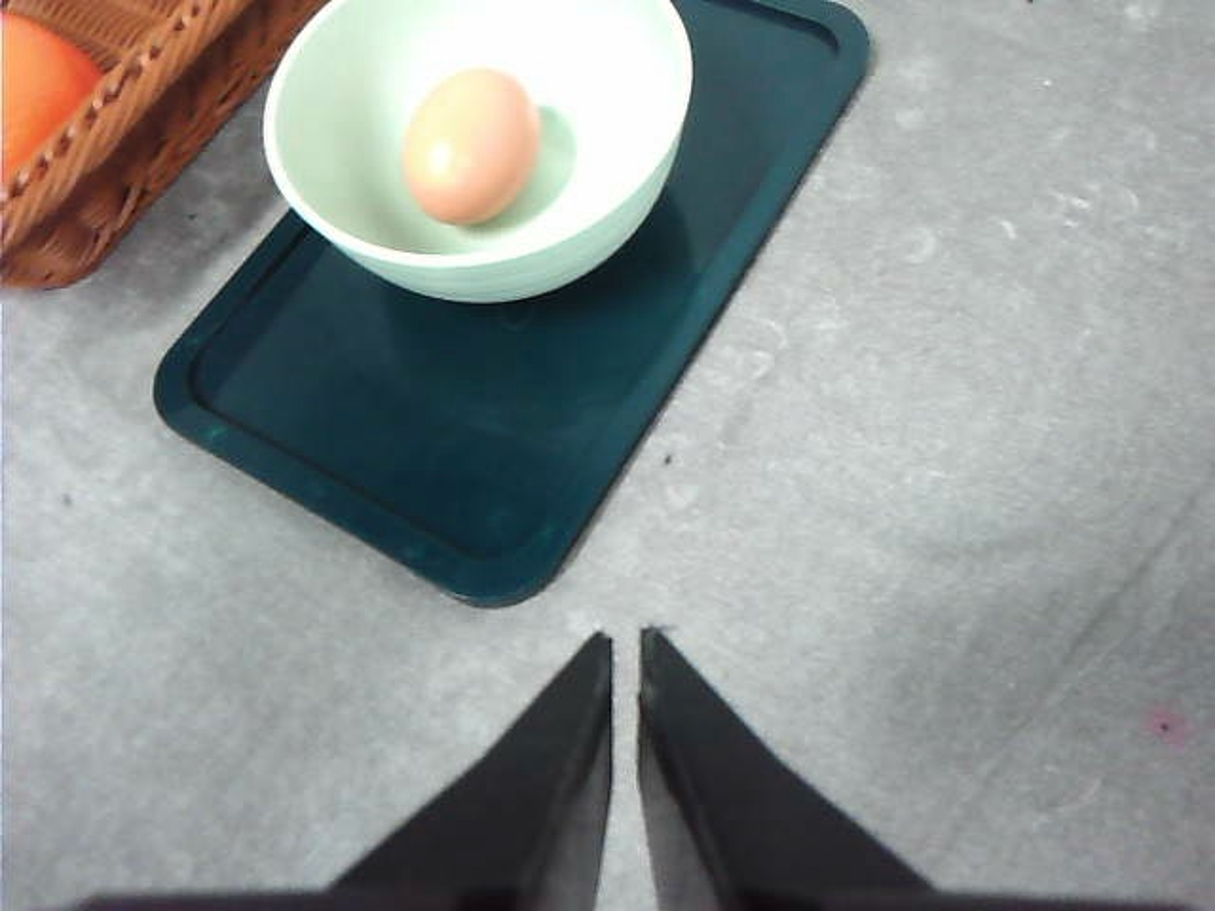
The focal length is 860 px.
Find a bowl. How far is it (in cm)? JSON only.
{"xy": [600, 65], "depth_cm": 30.4}
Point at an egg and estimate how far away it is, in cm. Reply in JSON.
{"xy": [475, 131], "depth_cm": 28.4}
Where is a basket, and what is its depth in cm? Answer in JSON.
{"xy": [183, 61], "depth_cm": 29.2}
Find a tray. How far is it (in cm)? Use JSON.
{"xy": [462, 435], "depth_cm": 28.6}
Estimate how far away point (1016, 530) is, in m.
0.260
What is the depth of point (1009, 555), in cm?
25.8
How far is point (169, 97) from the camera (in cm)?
31.5
